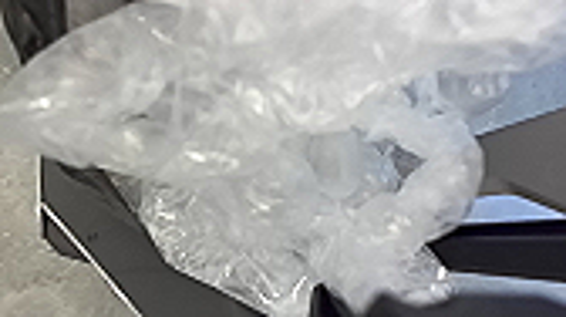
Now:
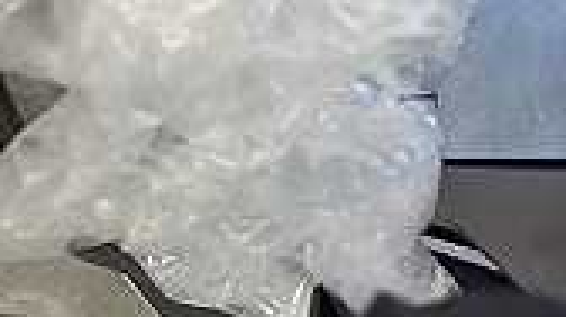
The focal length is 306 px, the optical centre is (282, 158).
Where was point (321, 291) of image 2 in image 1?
on the gripper
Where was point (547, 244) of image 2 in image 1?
out of view
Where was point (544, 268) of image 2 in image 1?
out of view
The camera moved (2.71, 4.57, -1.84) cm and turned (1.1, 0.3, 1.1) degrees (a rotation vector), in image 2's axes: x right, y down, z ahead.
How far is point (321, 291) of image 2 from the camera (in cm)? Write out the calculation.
In image 1: it moves with the camera, so can't triangulate
Depth ≈ 11.2 cm
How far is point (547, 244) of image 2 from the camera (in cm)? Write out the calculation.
In image 1: out of view, so can't triangulate
Depth ≈ 21.3 cm
